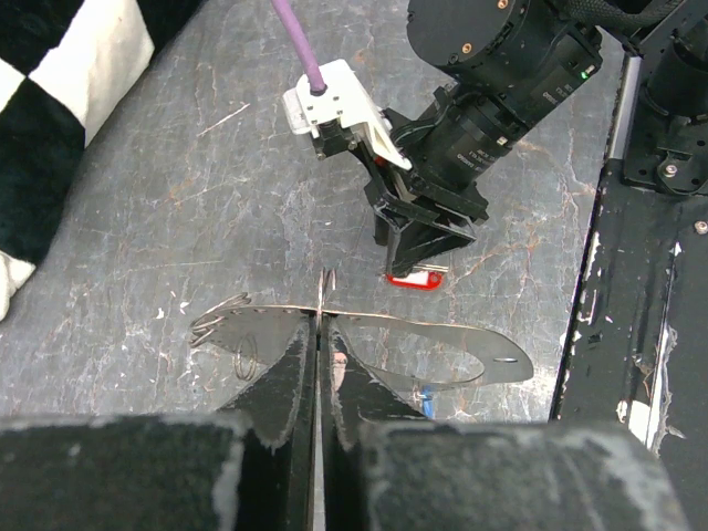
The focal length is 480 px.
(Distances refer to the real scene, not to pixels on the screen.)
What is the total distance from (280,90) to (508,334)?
0.358 m

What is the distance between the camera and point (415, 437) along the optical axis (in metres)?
0.033

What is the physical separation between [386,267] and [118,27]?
0.376 m

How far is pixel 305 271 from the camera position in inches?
17.50

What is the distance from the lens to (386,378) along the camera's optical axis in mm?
398

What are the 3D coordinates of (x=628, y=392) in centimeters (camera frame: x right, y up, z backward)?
(20.5, -9.5, -36.8)

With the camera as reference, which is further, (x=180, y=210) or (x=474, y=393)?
(x=180, y=210)

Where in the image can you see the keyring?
(415, 281)

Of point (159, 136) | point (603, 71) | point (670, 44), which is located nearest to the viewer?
point (670, 44)

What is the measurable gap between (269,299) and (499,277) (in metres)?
0.205

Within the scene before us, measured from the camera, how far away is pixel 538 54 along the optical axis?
0.242m

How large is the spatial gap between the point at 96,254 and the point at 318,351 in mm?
453

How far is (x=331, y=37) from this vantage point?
0.557m

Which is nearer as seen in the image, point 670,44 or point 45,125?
point 670,44

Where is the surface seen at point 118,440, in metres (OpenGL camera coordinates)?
(-0.016, -0.012, -0.032)

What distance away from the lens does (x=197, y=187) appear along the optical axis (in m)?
0.500

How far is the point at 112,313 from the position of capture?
17.94 inches

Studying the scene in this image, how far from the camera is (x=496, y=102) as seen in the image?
274 mm
